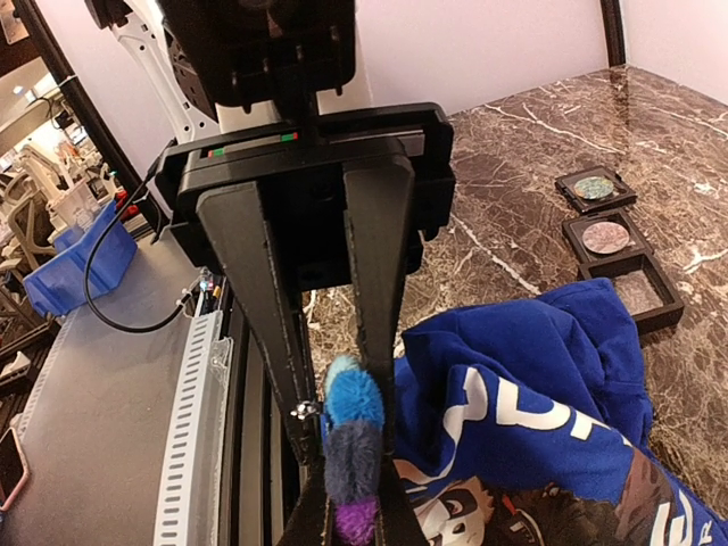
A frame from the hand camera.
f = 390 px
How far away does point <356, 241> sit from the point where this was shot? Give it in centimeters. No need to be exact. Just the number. 10
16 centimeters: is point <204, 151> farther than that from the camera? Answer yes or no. no
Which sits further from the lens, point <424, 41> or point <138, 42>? point <424, 41>
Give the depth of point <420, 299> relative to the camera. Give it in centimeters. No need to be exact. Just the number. 35
